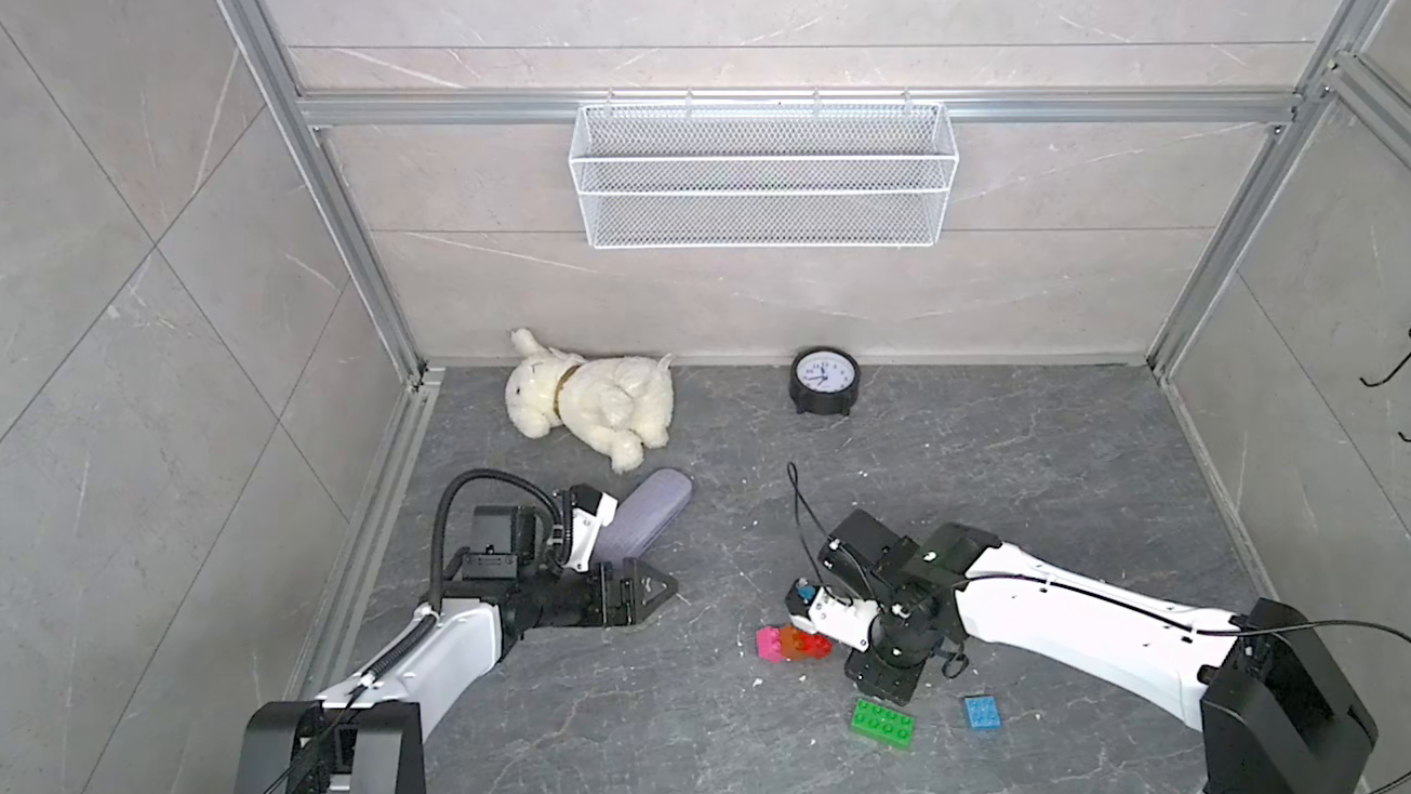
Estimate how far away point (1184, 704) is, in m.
0.479
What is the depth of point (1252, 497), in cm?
109.5
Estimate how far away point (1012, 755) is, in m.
0.859
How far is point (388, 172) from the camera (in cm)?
101.6
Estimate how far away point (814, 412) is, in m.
1.161
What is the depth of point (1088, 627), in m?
0.521
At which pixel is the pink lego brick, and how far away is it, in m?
(768, 644), 0.904 m
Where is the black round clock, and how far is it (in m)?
(825, 380), 1.174 m
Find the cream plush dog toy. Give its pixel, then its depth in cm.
(619, 406), 103.2 cm
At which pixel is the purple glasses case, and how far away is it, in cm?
(643, 512), 101.9 cm
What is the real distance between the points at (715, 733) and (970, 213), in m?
0.734
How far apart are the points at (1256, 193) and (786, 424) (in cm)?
68.1
